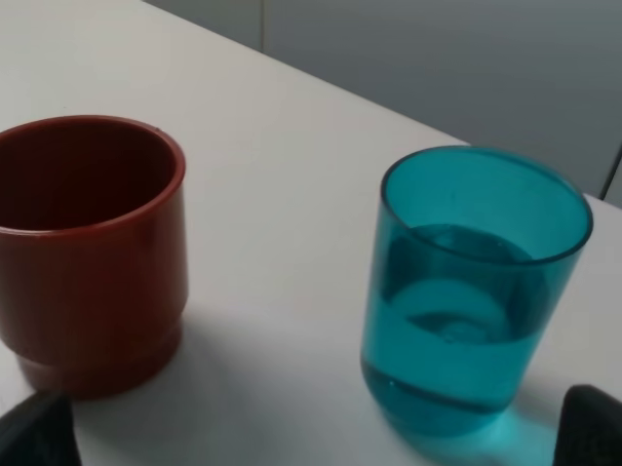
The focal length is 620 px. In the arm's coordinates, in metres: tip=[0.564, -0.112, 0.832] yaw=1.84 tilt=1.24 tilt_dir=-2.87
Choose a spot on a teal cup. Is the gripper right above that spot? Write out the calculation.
Teal cup: pixel (475, 288)
Where the gripper would land: below the image
Offset right in the image ~ 0.058 m
Offset up in the image ~ 0.072 m
Image right, in the arm's axes = (cos(yaw), sin(yaw)) = (cos(1.84), sin(1.84)) = (-0.266, 0.964)
Image up, in the arm's axes = (-sin(yaw), cos(yaw)) = (-0.964, -0.266)
Move = offset right * image right + offset up * image up = 0.058 * (-0.266, 0.964) + 0.072 * (-0.964, -0.266) = (-0.085, 0.037) m
Goal = tip + move = (0.564, -0.112) + (-0.085, 0.037) = (0.479, -0.075) m
Distance to move = sqrt((-0.085)**2 + 0.037**2) = 0.093 m
Lined up (within 0.02 m)? 0.093 >= 0.02, so no
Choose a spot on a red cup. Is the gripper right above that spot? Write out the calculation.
Red cup: pixel (76, 251)
Where the gripper would land: below the image
Offset right in the image ~ -0.069 m
Offset up in the image ~ 0.078 m
Image right, in the arm's axes = (cos(yaw), sin(yaw)) = (cos(1.84), sin(1.84)) = (-0.266, 0.964)
Image up, in the arm's axes = (-sin(yaw), cos(yaw)) = (-0.964, -0.266)
Move = offset right * image right + offset up * image up = -0.069 * (-0.266, 0.964) + 0.078 * (-0.964, -0.266) = (-0.057, -0.087) m
Goal = tip + move = (0.564, -0.112) + (-0.057, -0.087) = (0.507, -0.199) m
Distance to move = sqrt((-0.057)**2 + (-0.087)**2) = 0.104 m
Lined up (within 0.02 m)? 0.104 >= 0.02, so no
